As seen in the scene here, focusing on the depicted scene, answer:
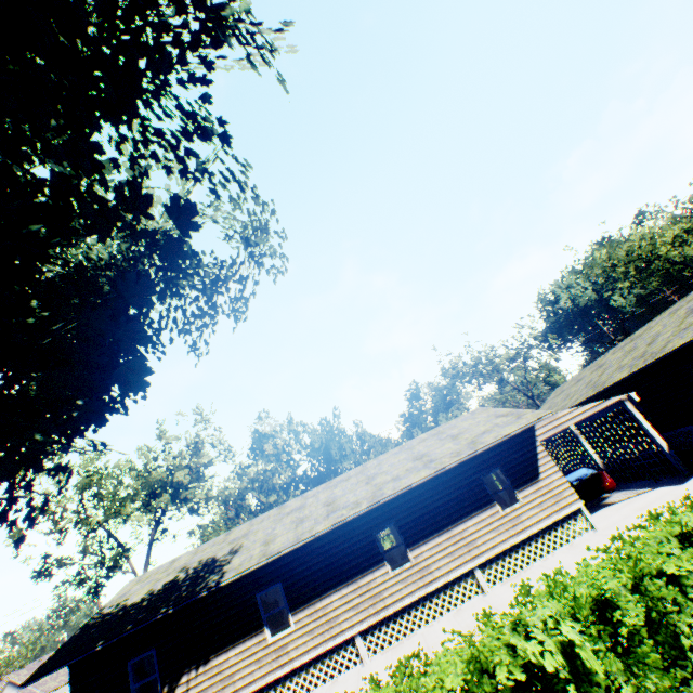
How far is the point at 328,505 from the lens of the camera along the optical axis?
15492 millimetres

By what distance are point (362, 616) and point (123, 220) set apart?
14.6m

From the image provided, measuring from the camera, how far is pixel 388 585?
13.2m

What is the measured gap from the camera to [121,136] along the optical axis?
219 inches

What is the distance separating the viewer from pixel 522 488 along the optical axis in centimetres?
1427

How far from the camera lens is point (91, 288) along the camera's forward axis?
637 centimetres

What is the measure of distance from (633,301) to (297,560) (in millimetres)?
89769

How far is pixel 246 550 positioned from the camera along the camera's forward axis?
1452 centimetres

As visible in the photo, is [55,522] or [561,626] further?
[55,522]

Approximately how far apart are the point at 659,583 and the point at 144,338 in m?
8.55

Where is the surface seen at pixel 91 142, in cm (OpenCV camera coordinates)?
(-459, -367, 624)

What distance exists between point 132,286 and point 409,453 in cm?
1498

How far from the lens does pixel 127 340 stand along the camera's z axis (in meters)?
6.54

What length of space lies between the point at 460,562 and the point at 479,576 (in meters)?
0.76

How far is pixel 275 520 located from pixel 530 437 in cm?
1247

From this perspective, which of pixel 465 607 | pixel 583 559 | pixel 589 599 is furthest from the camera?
pixel 465 607

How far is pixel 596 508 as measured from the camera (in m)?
16.3

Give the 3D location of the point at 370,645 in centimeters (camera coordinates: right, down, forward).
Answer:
(88, 1078, 1248)

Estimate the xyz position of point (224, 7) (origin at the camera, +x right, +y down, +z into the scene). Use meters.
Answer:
(-1.80, -5.03, 5.13)

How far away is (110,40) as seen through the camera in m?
4.89

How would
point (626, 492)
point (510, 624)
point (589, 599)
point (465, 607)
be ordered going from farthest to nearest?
point (626, 492) → point (465, 607) → point (510, 624) → point (589, 599)

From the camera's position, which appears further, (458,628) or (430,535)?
(430,535)
